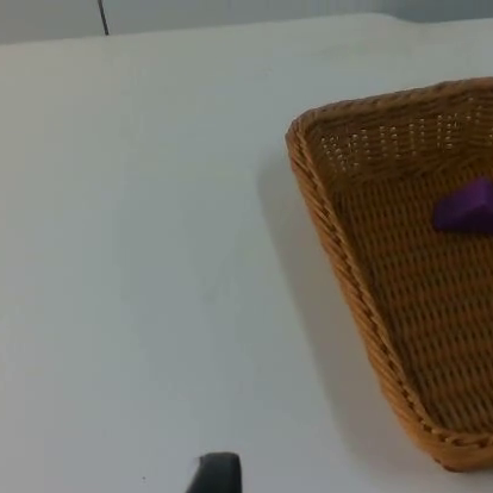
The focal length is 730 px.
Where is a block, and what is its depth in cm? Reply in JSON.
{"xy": [476, 208], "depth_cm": 51.5}
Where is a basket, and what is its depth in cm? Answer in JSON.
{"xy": [348, 274], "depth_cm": 44.9}
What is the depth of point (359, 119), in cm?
55.4
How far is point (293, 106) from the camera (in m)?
0.663
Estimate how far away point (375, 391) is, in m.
0.463
